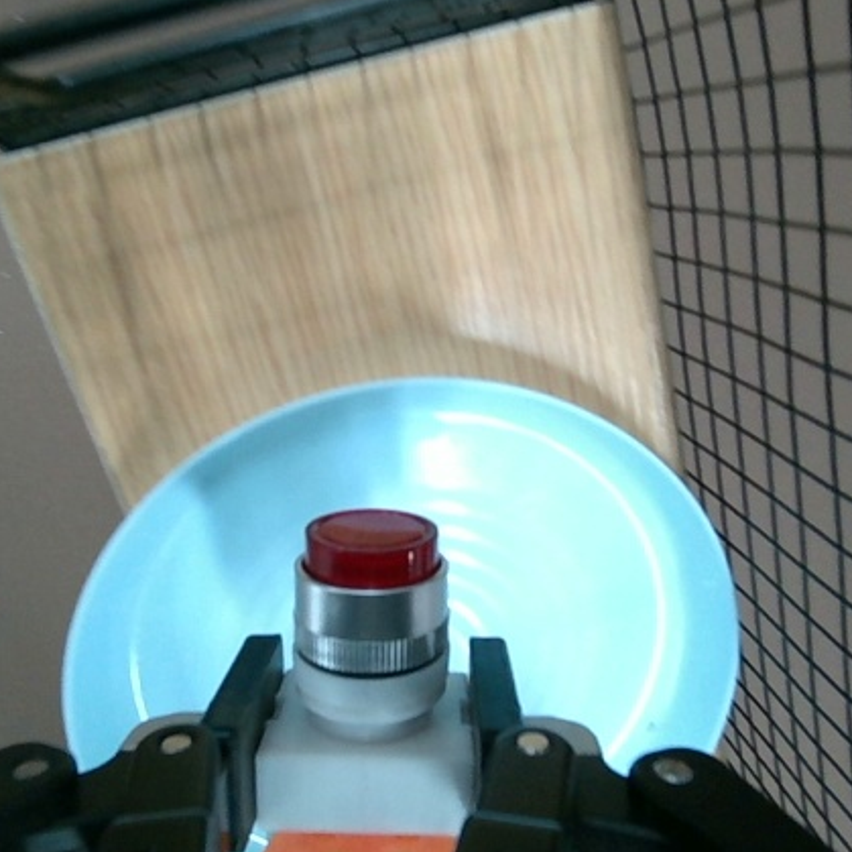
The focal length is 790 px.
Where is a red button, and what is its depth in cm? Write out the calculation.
Pixel: (369, 545)
Endpoints: (308, 549), (436, 549)
Apparent size = 436 - 308 = 128 px
Physical size ~ 2.2 cm
Depth = focal length * physical size / apparent size = 790 * 2.2 / 128 = 13.6 cm
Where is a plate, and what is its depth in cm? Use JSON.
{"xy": [586, 556], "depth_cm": 22.6}
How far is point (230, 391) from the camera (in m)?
0.203
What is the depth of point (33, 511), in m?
0.369
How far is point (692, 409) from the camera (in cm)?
39.7
